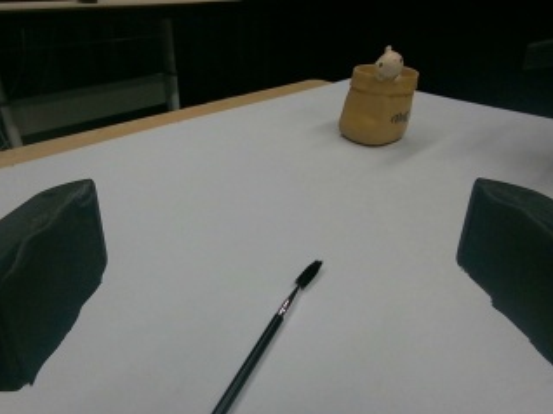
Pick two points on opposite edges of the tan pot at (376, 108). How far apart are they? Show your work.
Physical size: about 7.4 cm
Edge pixels: (347, 96), (409, 111)
Size in the image = sqrt((409 - 347)^2 + (111 - 96)^2) = 64 px
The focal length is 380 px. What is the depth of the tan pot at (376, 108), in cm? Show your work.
Distance = focal length * physical size / size in the image = 380 * 7.4 / 64 = 43.9 cm
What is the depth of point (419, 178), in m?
0.38
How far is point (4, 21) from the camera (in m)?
0.91
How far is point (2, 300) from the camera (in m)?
0.05
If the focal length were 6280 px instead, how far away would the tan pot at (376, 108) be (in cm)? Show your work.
Distance = focal length * physical size / size in the image = 6280 * 7.4 / 64 = 726.1 cm
